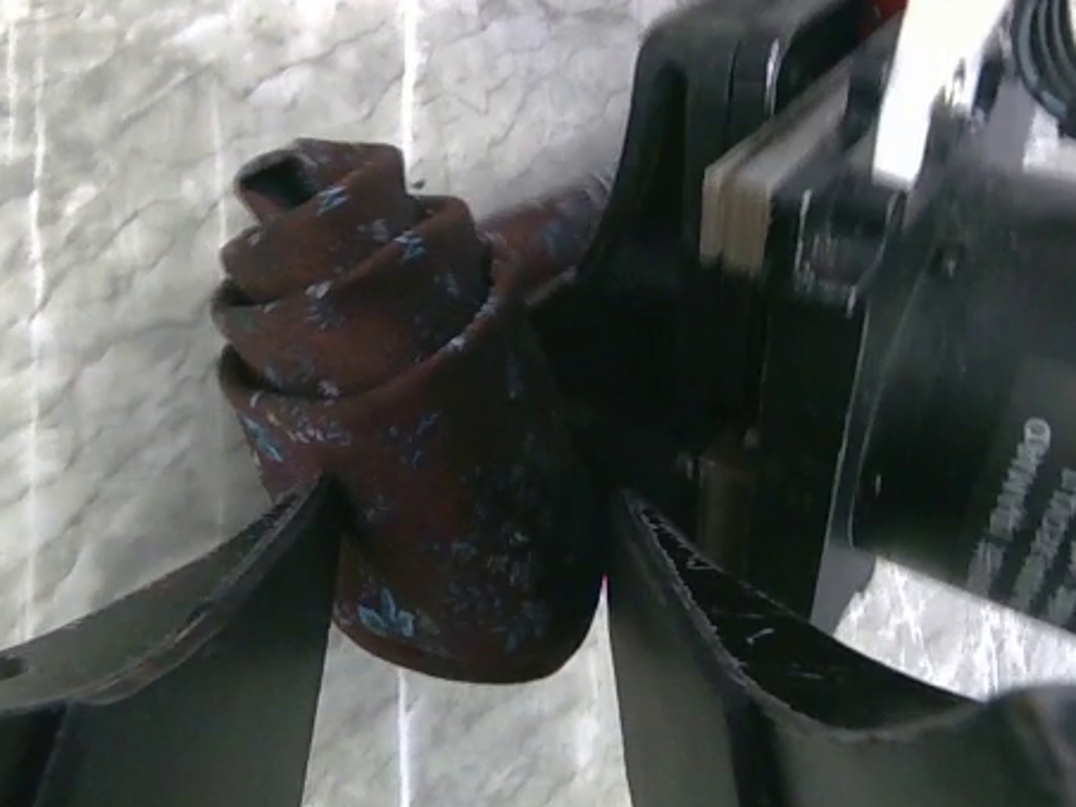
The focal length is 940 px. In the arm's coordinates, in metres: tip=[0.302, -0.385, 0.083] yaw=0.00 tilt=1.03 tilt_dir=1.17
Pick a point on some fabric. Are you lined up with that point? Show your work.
Fabric: pixel (384, 365)
Where the gripper would land if lowered straight down: (473, 507)
Offset right in the picture ≈ -0.019 m
Offset up in the picture ≈ 0.021 m
Picture right, in the arm's axes = (cos(yaw), sin(yaw)) = (cos(0.00), sin(0.00)) = (1.000, 0.000)
Picture up, in the arm's axes = (-sin(yaw), cos(yaw)) = (0.000, 1.000)
Move = offset right × picture right + offset up × picture up = -0.019 × (1.000, 0.000) + 0.021 × (0.000, 1.000) = (-0.019, 0.021) m
New position = tip + move = (0.302, -0.385) + (-0.019, 0.021) = (0.283, -0.364) m
Length of the move = √((-0.019)² + 0.021²) = 0.028 m
Lined up (within 0.02 m)? 0.028 ≥ 0.02, so no
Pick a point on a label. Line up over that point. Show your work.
Label: pixel (1072, 491)
Where the gripper would land if lowered straight down: (473, 507)
Offset right in the picture ≈ 0.029 m
Offset up in the picture ≈ 0.006 m
Picture right, in the arm's axes = (cos(yaw), sin(yaw)) = (cos(0.00), sin(0.00)) = (1.000, 0.000)
Picture up, in the arm's axes = (-sin(yaw), cos(yaw)) = (0.000, 1.000)
Move = offset right × picture right + offset up × picture up = 0.029 × (1.000, 0.000) + 0.006 × (0.000, 1.000) = (0.029, 0.006) m
New position = tip + move = (0.302, -0.385) + (0.029, 0.006) = (0.331, -0.379) m
Length of the move = √(0.029² + 0.006²) = 0.030 m
Already lined up (within 0.02 m)? 0.030 ≥ 0.02, so no
